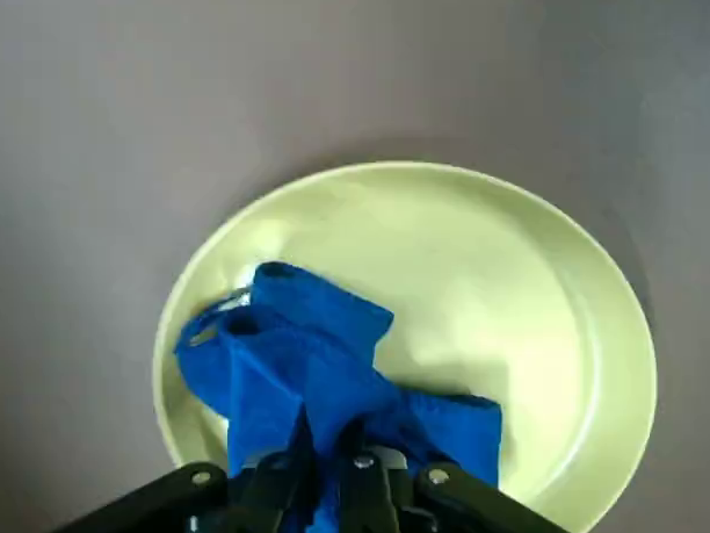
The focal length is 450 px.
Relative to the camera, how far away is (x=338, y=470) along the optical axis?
4.45 inches

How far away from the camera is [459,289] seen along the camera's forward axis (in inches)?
6.13

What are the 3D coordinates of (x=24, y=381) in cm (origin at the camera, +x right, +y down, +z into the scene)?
(-15.0, 5.2, 20.4)

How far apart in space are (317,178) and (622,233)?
114 mm

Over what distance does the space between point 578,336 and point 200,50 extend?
16.7cm

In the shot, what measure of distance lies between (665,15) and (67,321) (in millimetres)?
251

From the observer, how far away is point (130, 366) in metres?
0.197

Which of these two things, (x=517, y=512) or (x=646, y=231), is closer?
(x=517, y=512)

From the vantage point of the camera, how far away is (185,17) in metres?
0.154

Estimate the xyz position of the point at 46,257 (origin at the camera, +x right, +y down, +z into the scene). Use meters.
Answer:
(-0.127, -0.004, 0.185)

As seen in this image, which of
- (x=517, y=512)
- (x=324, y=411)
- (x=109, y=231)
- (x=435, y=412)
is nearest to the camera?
(x=517, y=512)

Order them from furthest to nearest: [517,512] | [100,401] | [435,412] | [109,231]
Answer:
[100,401] → [109,231] → [435,412] → [517,512]

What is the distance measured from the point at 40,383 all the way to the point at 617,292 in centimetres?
24.2

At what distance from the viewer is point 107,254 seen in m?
0.183

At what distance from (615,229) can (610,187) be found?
1.6 cm

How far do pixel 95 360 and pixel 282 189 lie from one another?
128mm

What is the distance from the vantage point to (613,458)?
0.551 feet

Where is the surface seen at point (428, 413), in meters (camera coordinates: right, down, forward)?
(0.025, 0.050, 0.151)

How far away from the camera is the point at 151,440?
20.8 centimetres

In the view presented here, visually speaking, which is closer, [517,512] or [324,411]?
[517,512]

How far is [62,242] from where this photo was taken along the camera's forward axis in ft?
0.599

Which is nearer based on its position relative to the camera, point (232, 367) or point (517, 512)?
point (517, 512)

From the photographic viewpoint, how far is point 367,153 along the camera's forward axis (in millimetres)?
162
